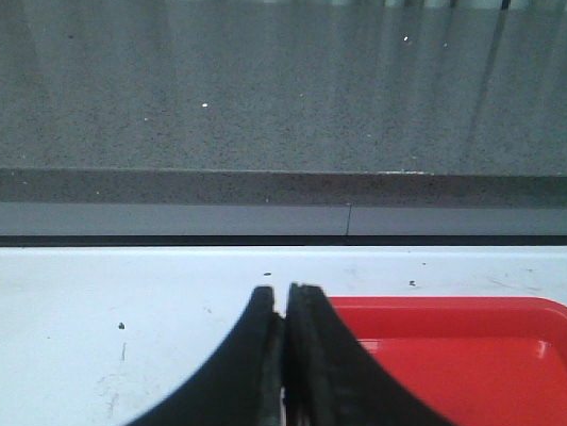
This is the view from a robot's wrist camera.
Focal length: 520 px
(1) The point at column 47, row 5 is how far from the camera? Give it in centimeters.
Solution: around 97.1 cm
(2) For this image, determine the depth of the point at column 195, row 348. Give it in centimeters.
Solution: around 45.2 cm
(3) Which of these two is further from the camera: the red tray located at column 449, row 357, the point at column 509, row 15?
Solution: the point at column 509, row 15
